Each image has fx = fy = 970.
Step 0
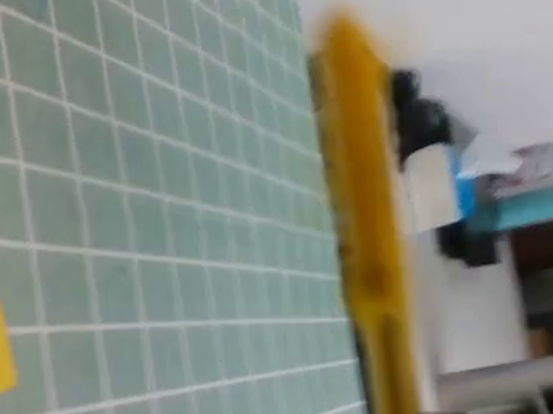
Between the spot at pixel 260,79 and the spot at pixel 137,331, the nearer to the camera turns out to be the spot at pixel 137,331.
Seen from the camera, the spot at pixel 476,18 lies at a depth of 109.2 cm.
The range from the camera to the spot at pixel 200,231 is 68.6 cm.
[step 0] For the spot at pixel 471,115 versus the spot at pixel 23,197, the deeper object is the spot at pixel 471,115.
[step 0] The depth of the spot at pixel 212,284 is 68.1 cm.
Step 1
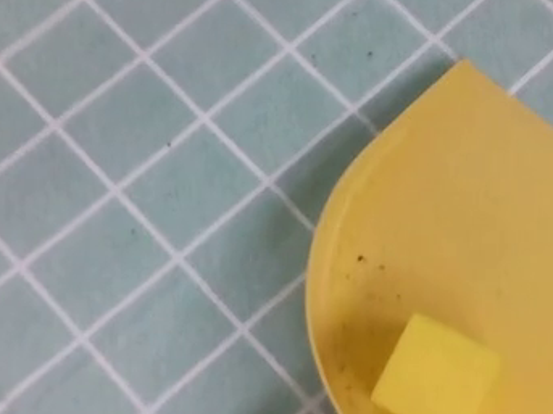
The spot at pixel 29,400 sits 39.0 cm from the camera.
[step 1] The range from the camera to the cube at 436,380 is 36.0 cm.
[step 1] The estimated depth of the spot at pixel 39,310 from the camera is 40.4 cm.
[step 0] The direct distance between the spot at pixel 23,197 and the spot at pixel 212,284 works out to 20.4 cm.
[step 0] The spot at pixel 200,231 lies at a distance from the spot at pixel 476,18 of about 54.2 cm.
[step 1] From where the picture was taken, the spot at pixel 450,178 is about 40.5 cm away.
